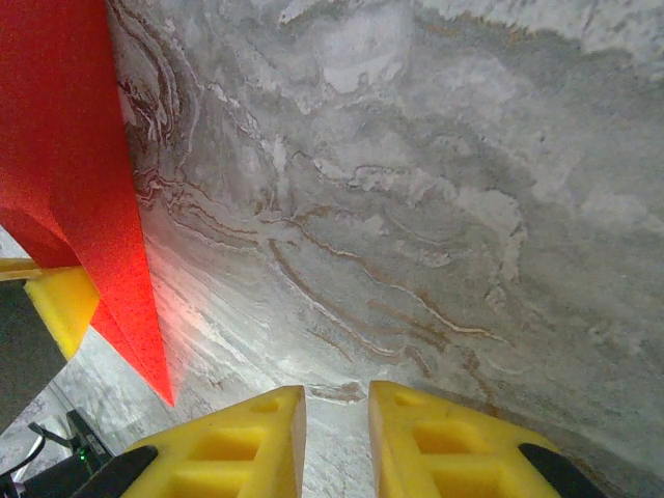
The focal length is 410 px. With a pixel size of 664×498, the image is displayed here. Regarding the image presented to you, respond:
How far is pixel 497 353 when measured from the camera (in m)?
0.08

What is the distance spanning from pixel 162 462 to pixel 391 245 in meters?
0.06

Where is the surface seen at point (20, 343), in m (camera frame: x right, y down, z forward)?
(-0.112, 0.034, 0.143)

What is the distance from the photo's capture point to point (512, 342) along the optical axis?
79 millimetres

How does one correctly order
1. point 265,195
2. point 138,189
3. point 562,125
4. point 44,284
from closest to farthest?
point 562,125 → point 265,195 → point 44,284 → point 138,189

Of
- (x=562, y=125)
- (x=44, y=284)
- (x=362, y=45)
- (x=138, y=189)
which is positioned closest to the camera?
(x=562, y=125)

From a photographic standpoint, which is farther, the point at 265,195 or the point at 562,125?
the point at 265,195

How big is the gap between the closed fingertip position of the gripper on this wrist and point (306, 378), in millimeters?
40

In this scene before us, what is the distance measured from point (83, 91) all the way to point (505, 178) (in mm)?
166

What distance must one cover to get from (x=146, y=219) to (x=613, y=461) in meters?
0.19

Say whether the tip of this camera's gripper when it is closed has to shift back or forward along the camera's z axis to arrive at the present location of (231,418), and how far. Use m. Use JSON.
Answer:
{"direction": "back", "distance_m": 0.019}

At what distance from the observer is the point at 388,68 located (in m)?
0.08

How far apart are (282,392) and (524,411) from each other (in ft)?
0.16

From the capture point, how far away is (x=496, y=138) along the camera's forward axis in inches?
2.82

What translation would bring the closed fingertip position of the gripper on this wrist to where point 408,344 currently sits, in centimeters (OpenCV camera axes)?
(1.7, -1.2, 0.5)

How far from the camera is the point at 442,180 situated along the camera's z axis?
0.08m

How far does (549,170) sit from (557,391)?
0.135 ft

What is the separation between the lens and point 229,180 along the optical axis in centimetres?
13.3

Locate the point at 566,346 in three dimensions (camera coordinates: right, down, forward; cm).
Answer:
(4.2, 1.7, 7.2)

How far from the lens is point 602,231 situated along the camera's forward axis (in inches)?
2.52

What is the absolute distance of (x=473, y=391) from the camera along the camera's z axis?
0.09 meters

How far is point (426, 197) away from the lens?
8.4 centimetres

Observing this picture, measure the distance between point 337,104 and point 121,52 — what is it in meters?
0.12

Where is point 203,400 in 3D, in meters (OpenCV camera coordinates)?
(-0.063, 0.074, 0.197)

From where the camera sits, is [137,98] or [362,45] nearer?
[362,45]

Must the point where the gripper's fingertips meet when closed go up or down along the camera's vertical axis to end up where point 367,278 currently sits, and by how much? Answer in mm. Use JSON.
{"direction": "up", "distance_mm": 28}

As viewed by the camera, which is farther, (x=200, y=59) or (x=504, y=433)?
(x=200, y=59)
